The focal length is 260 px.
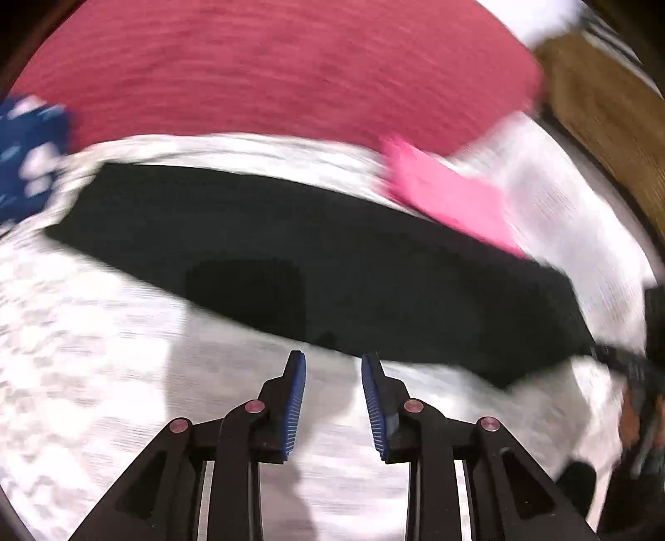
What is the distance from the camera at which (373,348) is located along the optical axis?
195mm

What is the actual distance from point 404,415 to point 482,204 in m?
0.459

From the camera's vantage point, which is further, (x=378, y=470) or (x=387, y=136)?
(x=387, y=136)

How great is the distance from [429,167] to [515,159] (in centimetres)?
26.4

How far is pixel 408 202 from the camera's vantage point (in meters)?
0.357

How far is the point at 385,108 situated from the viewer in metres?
0.362

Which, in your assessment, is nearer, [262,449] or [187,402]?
[262,449]

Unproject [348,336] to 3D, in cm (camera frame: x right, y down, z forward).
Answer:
(1.2, 3.6, 19.6)

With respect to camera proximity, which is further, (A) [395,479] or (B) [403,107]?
(B) [403,107]

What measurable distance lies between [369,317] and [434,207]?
24.7 centimetres

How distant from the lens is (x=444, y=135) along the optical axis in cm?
42.6

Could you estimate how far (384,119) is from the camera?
380 mm

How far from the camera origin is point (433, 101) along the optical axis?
0.359 metres

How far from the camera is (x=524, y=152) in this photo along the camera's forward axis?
0.403 m

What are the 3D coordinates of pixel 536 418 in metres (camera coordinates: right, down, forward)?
(0.230, 0.146, 0.194)

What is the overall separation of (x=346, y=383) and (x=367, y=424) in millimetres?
34

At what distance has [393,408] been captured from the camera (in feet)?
0.273
